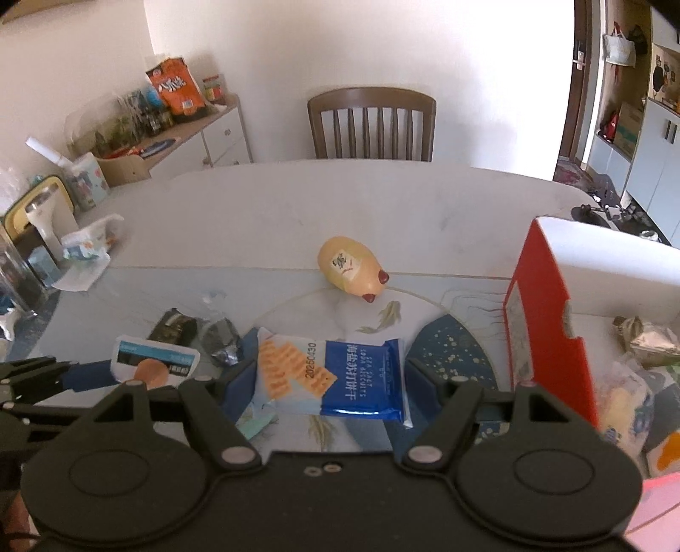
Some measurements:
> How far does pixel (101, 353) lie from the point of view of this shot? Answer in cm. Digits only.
29.7
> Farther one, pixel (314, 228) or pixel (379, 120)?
pixel (379, 120)
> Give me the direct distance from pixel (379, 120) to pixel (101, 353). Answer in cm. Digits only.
111.6
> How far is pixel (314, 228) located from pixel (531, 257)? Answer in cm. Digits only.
27.2
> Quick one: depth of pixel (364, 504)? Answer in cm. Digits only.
4.3
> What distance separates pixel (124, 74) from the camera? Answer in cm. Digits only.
76.9
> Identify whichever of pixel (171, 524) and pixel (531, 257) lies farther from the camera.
pixel (531, 257)
